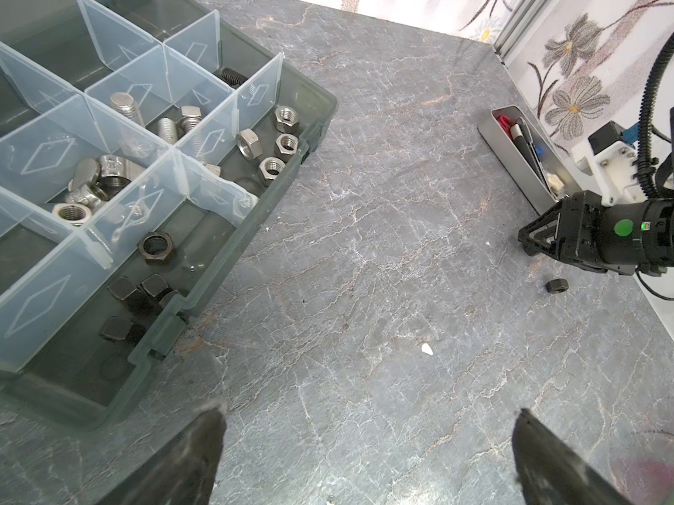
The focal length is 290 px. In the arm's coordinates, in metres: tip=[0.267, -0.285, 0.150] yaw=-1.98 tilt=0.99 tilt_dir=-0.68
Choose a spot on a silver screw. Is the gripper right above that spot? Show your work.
Silver screw: at (124, 103)
Where the gripper would land: (288, 421)
Gap right in the picture: about -0.144 m
Gap up in the picture: about 0.187 m
Picture right, in the arm's axes = (cos(yaw), sin(yaw)) = (cos(-1.98), sin(-1.98)) = (-0.398, -0.917)
Picture up, in the arm's axes = (-sin(yaw), cos(yaw)) = (0.917, -0.398)
Move = gap right * picture right + gap up * picture up = -0.144 * (-0.398, -0.917) + 0.187 * (0.917, -0.398) = (0.229, 0.058) m
Target = tip + move = (0.267, -0.285) + (0.229, 0.058) = (0.496, -0.227) m
Distance to move = sqrt(0.229^2 + 0.058^2) = 0.236 m
Lined up (within 0.02 m)? 0.236 >= 0.02, so no
